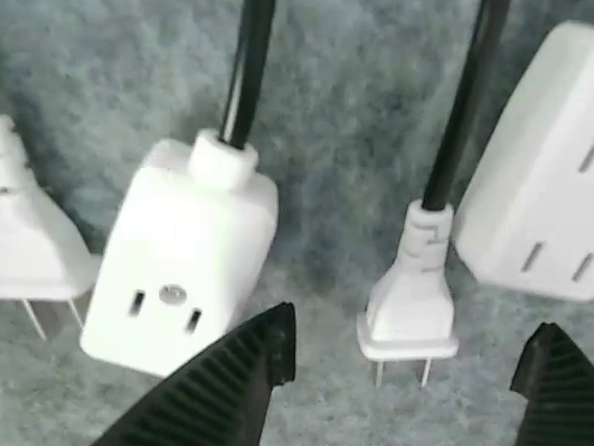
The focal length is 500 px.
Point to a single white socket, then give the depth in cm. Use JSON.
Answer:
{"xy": [180, 275], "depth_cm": 11.1}

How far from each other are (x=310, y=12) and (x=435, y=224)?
0.051 m

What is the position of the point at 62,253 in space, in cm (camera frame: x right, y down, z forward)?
(-5.3, 0.7, 11.8)

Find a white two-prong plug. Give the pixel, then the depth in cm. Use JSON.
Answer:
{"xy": [412, 308], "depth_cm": 11.8}

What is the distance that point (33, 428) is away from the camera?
0.527 feet

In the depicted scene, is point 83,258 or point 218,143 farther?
point 83,258

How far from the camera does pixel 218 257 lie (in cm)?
10.9

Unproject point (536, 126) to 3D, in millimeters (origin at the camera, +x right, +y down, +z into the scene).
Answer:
(46, -19, 96)

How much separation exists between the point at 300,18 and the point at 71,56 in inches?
1.90

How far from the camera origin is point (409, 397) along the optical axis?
0.484 ft

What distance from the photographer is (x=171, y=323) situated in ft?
0.384

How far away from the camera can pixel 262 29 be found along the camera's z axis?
0.301 feet

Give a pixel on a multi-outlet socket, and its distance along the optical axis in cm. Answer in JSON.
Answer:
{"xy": [572, 195], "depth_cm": 9.8}

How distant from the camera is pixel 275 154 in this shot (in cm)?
11.6

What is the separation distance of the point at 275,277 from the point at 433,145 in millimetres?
51

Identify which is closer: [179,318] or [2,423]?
[179,318]

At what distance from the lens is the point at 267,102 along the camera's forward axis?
111 millimetres

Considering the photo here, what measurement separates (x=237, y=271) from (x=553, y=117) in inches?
2.78

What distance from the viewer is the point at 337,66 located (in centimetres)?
10.7

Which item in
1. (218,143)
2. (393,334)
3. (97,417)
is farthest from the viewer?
(97,417)
